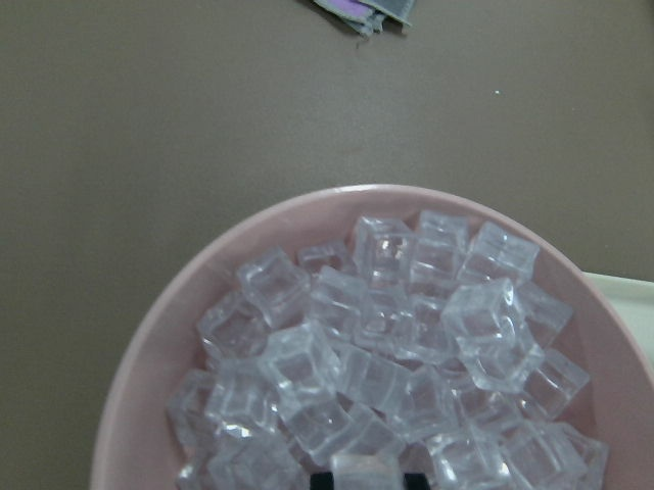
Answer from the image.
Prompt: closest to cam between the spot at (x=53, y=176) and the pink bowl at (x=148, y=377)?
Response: pink bowl at (x=148, y=377)

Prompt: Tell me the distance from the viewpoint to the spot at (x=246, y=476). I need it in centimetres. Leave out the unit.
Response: 18.0

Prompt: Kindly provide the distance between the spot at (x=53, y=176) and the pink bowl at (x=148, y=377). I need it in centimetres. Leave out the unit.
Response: 17.0

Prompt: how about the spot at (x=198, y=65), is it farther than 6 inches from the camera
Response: yes

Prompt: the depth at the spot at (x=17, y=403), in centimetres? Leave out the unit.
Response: 23.0

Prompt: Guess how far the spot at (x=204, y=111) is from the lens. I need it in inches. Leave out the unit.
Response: 12.2

